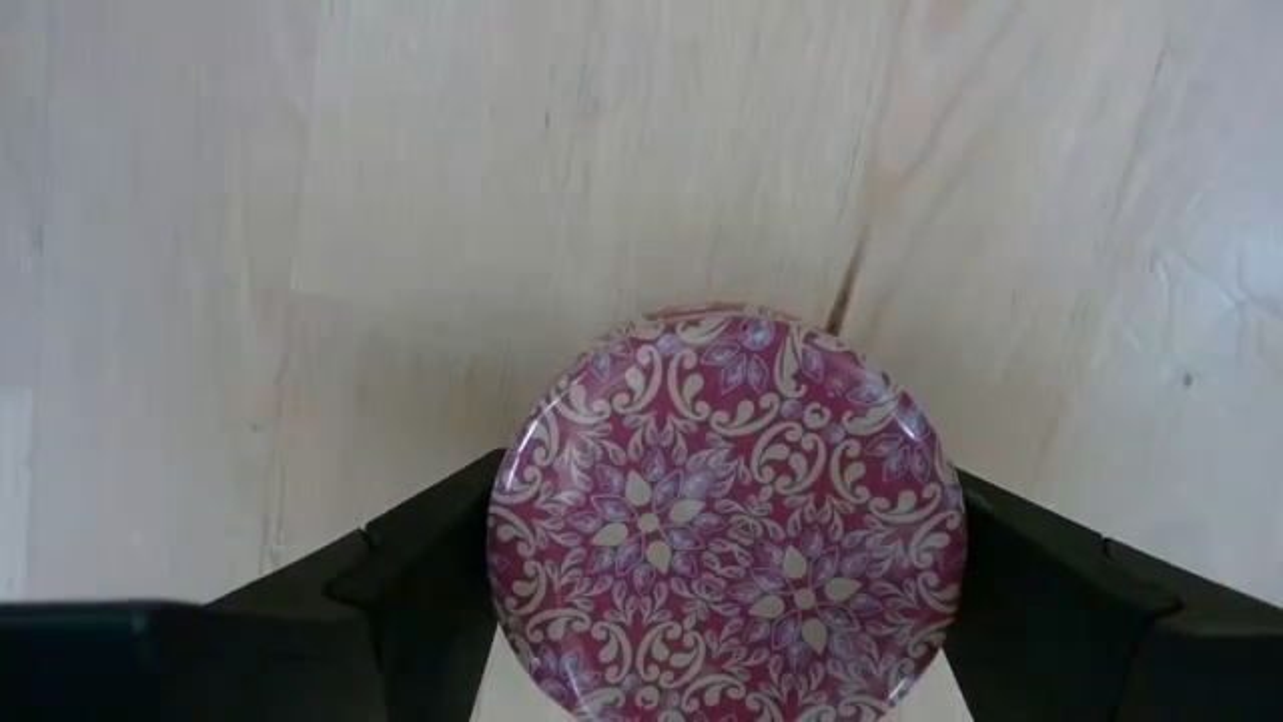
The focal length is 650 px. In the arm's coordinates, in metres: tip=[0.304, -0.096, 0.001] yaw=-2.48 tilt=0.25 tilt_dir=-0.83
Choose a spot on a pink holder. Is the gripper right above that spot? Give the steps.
Pink holder: pixel (726, 510)
Going straight down, the gripper lands at: (707, 481)
Gap right in the picture ≈ 0.000 m
Gap up in the picture ≈ 0.004 m
Picture right, in the arm's axes = (cos(yaw), sin(yaw)) = (cos(-2.48), sin(-2.48)) = (-0.789, -0.614)
Picture up, in the arm's axes = (-sin(yaw), cos(yaw)) = (0.614, -0.789)
Move = gap right × picture right + gap up × picture up = 0.000 × (-0.789, -0.614) + 0.004 × (0.614, -0.789) = (0.002, -0.003) m
Goal = tip + move = (0.304, -0.096) + (0.002, -0.003) = (0.306, -0.099) m
Distance to move = √(0.002² + (-0.003)²) = 0.004 m
Lined up (within 0.02 m)? 0.004 < 0.02, so yes
